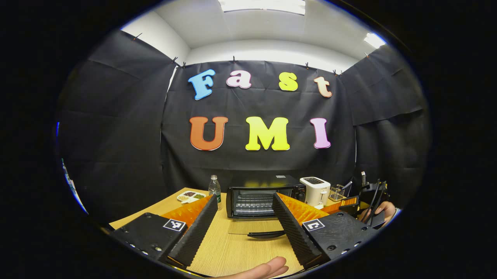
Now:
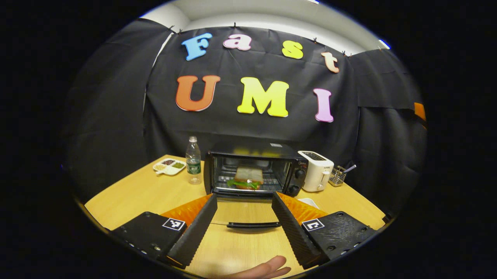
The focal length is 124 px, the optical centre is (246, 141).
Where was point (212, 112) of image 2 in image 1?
[223, 151]
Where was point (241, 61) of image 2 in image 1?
[244, 100]
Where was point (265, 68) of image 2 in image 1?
[265, 105]
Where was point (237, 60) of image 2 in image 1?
[240, 99]
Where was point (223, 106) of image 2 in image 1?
[233, 145]
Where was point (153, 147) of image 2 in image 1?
[172, 181]
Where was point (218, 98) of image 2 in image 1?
[228, 138]
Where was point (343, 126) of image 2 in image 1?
[341, 147]
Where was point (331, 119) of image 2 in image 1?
[328, 145]
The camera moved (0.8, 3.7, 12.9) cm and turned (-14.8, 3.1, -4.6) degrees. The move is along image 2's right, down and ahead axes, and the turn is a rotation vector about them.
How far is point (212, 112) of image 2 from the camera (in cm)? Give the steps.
Match in image 1: (223, 151)
Lens distortion: too large to triangulate
Depth by eye: about 73.4 cm
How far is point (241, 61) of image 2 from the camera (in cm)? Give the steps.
Match in image 1: (244, 100)
Lens distortion: too large to triangulate
Depth by eye: about 70.0 cm
